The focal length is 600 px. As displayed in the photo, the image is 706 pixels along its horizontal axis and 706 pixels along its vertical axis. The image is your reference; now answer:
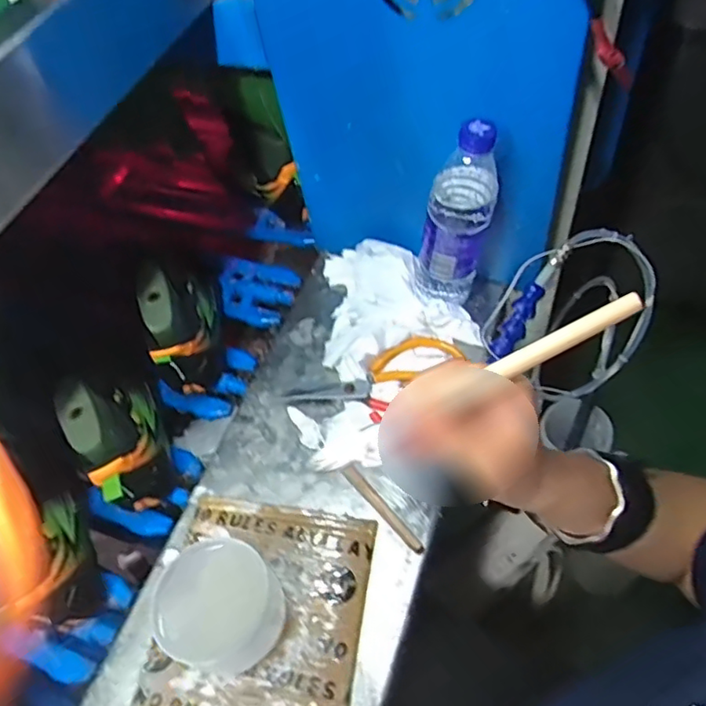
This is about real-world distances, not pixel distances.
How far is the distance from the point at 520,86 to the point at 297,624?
1.661 ft

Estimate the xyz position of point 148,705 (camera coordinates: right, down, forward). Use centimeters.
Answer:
(-16.7, 28.8, 48.9)

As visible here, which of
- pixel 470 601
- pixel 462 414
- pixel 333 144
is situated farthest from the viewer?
pixel 470 601

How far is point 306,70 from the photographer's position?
22.84 inches

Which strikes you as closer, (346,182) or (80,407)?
(80,407)

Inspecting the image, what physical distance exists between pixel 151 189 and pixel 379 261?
1.472ft

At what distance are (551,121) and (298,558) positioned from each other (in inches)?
17.85

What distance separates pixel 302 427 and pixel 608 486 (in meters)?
0.322

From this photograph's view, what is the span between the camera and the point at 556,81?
0.502 m

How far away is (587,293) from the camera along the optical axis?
0.743 metres

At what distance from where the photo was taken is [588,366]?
27.21 inches

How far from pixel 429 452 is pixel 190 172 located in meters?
0.783

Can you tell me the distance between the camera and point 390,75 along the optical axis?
22.01 inches

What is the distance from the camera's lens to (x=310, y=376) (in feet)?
2.211

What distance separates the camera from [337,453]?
13.29 inches

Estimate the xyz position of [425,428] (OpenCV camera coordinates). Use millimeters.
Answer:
(41, 42, 334)

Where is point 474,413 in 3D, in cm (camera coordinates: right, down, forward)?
(6.4, 3.2, 31.6)

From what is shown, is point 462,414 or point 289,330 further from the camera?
point 289,330

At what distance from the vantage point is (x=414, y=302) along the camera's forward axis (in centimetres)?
70.4

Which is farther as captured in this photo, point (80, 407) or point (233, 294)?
point (233, 294)

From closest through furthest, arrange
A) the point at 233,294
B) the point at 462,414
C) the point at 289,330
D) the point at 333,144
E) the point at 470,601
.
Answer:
the point at 462,414
the point at 333,144
the point at 289,330
the point at 233,294
the point at 470,601

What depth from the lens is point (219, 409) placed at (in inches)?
27.66

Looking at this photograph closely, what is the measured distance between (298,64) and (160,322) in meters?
0.287
